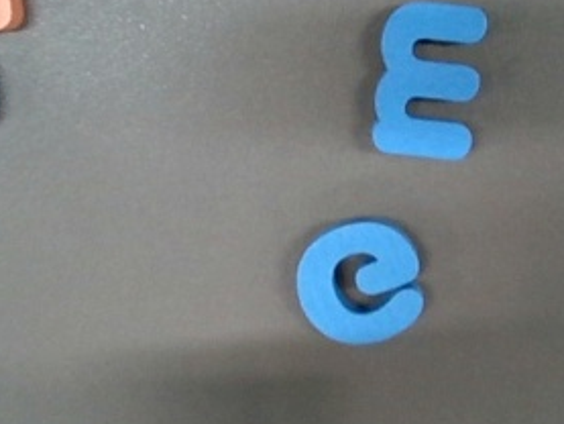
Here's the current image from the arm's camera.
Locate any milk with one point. not in frame
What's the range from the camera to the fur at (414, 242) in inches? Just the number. fur not found
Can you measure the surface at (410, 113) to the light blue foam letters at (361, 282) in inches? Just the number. 1.7
